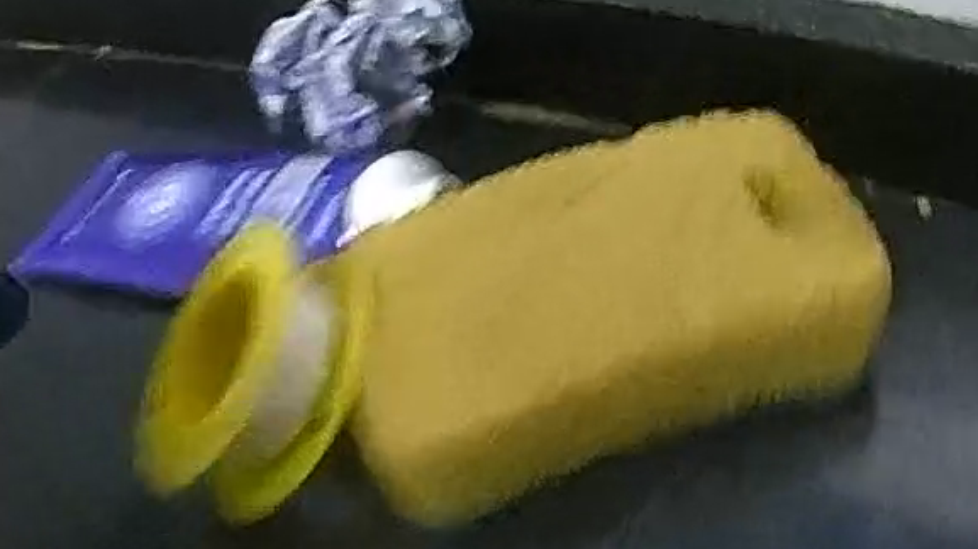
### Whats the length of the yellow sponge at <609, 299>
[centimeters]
10.1 centimeters.

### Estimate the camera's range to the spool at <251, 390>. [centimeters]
17.3 centimeters.

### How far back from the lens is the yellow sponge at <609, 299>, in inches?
7.3 inches.

